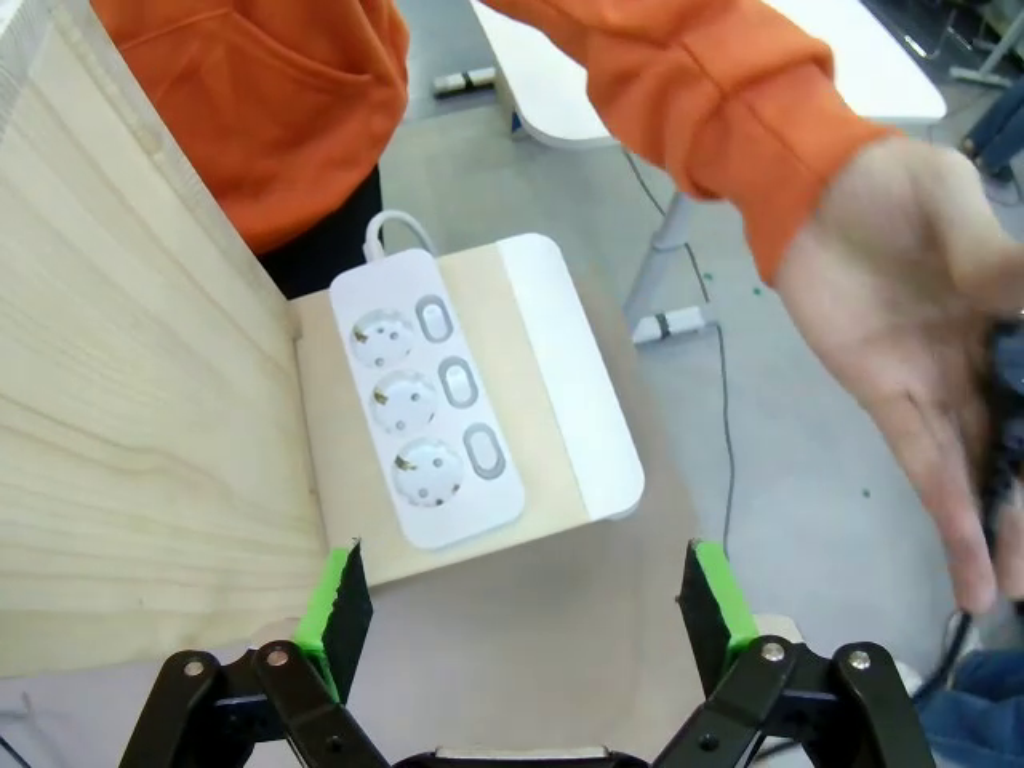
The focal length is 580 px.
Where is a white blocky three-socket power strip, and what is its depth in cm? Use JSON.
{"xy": [453, 480], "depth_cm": 30.4}
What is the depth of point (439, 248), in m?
1.516
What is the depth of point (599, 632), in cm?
36.6
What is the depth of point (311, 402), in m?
0.357
